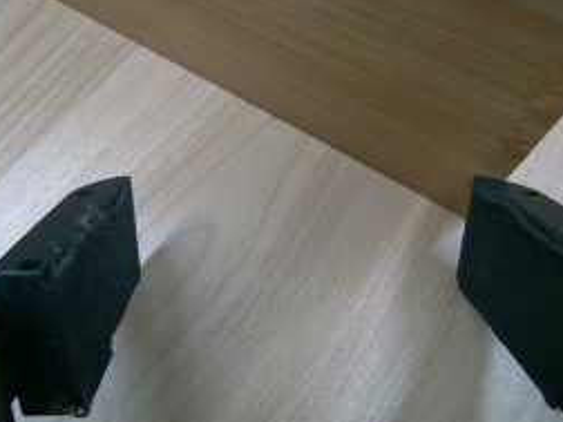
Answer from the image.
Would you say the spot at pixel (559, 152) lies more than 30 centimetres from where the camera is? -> Nope
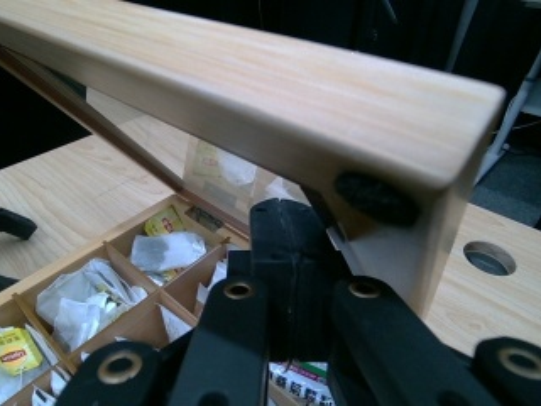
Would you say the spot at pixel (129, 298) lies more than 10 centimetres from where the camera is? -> Yep
